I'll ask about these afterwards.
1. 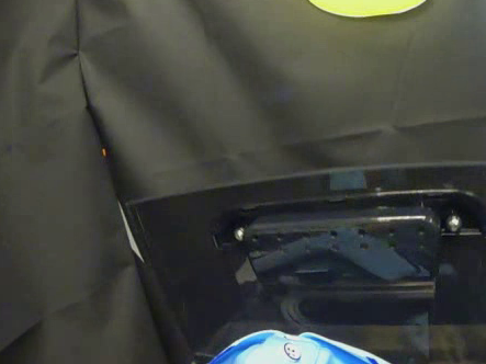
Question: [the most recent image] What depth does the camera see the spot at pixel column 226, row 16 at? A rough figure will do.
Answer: ~692 millimeters

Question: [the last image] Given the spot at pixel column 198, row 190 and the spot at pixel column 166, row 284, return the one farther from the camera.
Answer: The spot at pixel column 166, row 284

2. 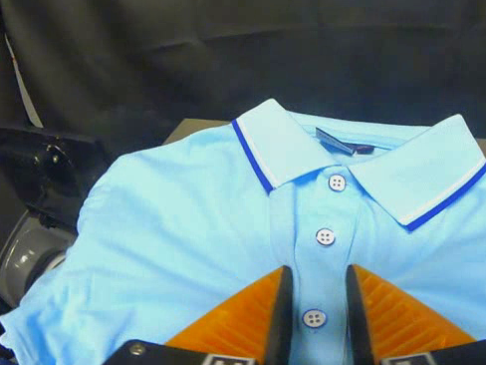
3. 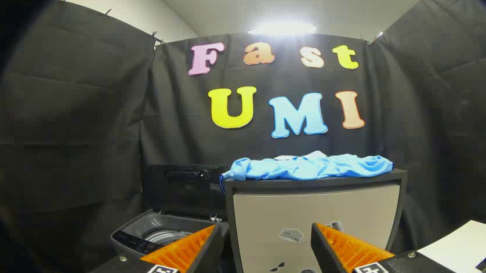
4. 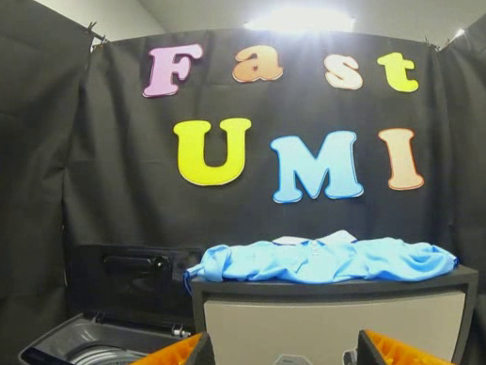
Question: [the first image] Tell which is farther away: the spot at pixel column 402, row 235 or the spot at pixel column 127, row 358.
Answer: The spot at pixel column 127, row 358

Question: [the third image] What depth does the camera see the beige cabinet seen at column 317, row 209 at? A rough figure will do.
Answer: ~338 millimeters

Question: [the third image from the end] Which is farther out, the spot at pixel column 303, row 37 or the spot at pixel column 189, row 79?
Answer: The spot at pixel column 189, row 79

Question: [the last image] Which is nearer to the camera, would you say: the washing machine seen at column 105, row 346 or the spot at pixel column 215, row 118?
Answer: The washing machine seen at column 105, row 346

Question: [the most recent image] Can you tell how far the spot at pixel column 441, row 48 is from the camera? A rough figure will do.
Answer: ~1219 millimeters

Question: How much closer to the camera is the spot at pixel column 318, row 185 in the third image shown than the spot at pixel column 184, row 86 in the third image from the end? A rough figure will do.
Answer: 492 millimeters

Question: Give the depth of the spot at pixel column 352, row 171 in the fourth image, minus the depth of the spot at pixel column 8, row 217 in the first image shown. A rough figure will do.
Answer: 594 millimeters

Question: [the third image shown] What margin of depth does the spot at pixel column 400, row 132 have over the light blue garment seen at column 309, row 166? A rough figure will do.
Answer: ~433 millimeters

